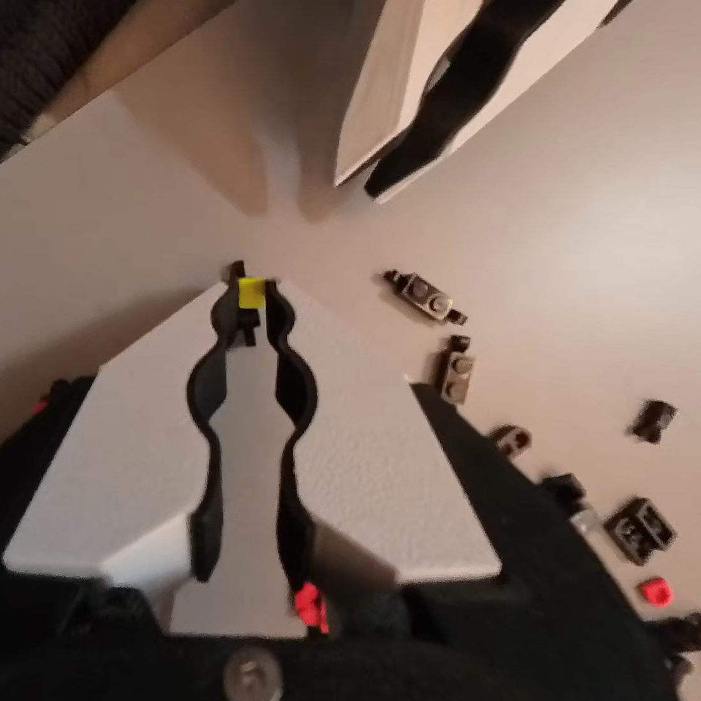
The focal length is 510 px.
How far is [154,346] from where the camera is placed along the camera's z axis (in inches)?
3.85

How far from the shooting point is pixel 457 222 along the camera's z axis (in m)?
0.176

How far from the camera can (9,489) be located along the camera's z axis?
6.6cm

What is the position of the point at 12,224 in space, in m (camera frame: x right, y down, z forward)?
(-0.108, -0.040, 0.145)

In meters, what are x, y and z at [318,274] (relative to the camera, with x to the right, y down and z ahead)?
(-0.011, -0.025, 0.168)

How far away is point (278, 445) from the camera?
0.169m

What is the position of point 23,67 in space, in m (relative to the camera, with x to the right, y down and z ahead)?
(-0.106, -0.092, 0.145)

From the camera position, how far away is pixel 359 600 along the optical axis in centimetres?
7.3

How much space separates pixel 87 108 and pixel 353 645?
6.50 inches

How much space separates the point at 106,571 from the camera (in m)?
0.060

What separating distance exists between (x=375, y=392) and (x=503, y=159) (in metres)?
0.117

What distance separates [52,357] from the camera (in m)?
0.151

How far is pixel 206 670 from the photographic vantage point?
0.050m

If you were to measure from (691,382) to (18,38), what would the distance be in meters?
0.250

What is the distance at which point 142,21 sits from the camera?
0.183m
